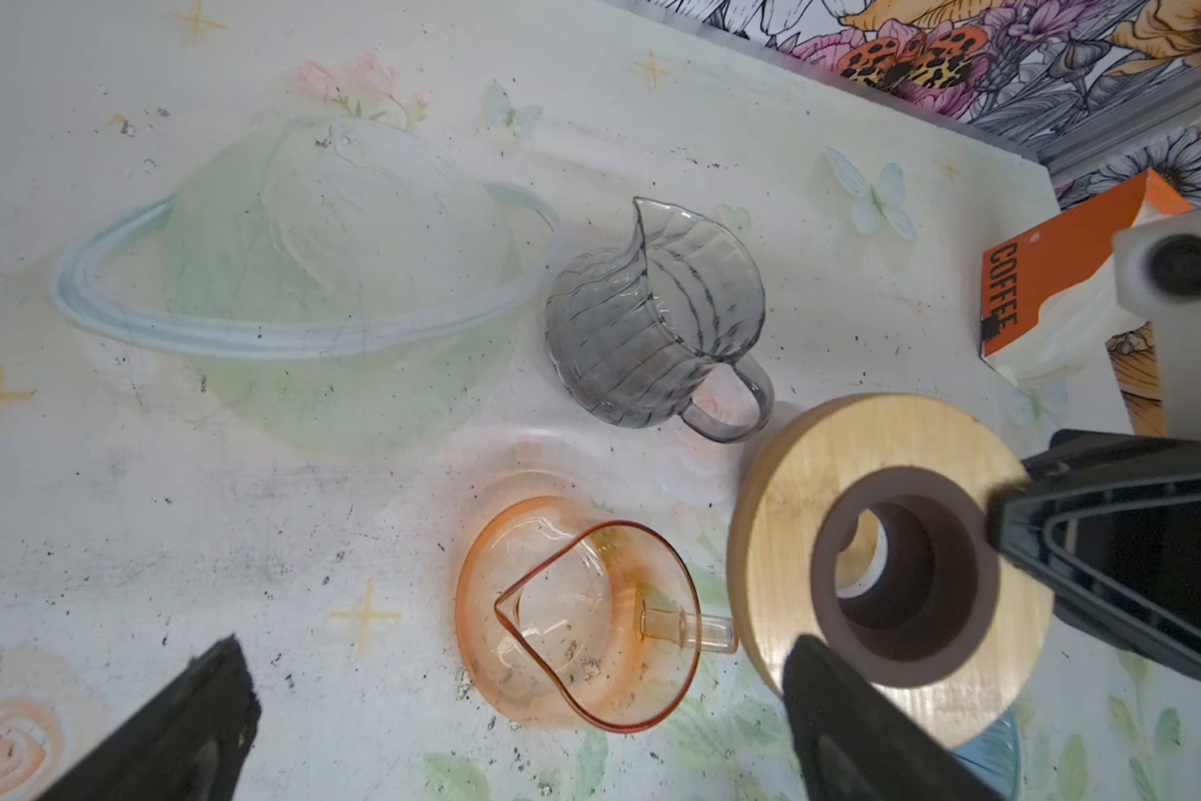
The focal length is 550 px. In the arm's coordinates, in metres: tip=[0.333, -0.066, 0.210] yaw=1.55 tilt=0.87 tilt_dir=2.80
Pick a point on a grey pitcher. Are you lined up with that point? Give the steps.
Grey pitcher: at (645, 361)
Going straight down, the gripper lands at: (374, 609)
Gap right in the picture ≈ 0.122 m
Gap up in the picture ≈ 0.114 m
Picture right, in the arm's axes = (cos(yaw), sin(yaw)) = (cos(1.55), sin(1.55)) = (0.021, 1.000)
Picture up, in the arm's axes = (-sin(yaw), cos(yaw)) = (-1.000, 0.021)
Move = gap right × picture right + gap up × picture up = 0.122 × (0.021, 1.000) + 0.114 × (-1.000, 0.021) = (-0.111, 0.124) m
Target = tip + move = (0.333, -0.066) + (-0.111, 0.124) = (0.222, 0.058) m
Length of the move = √((-0.111)² + 0.124²) = 0.166 m
Lined up (within 0.02 m)? 0.166 ≥ 0.02, so no
